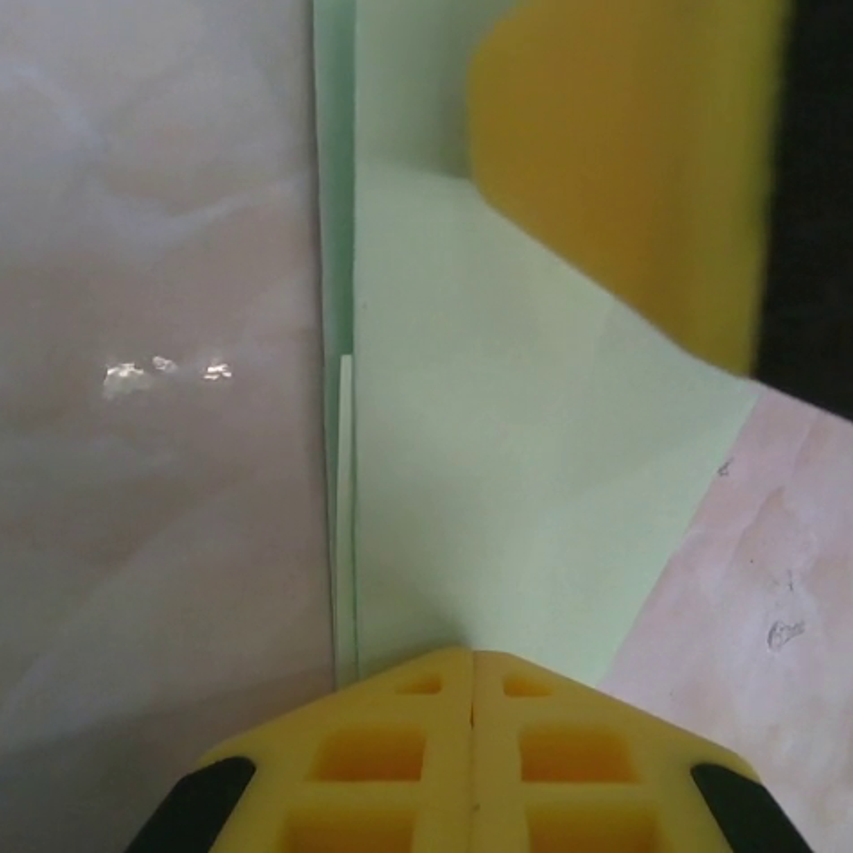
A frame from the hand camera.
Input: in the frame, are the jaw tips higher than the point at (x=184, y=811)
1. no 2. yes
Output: 2.
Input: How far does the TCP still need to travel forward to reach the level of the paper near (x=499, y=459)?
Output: 1.3 cm
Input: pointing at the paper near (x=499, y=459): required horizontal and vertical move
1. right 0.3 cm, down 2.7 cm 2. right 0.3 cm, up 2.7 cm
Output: 2.
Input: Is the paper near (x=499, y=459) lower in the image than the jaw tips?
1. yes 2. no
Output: 2.
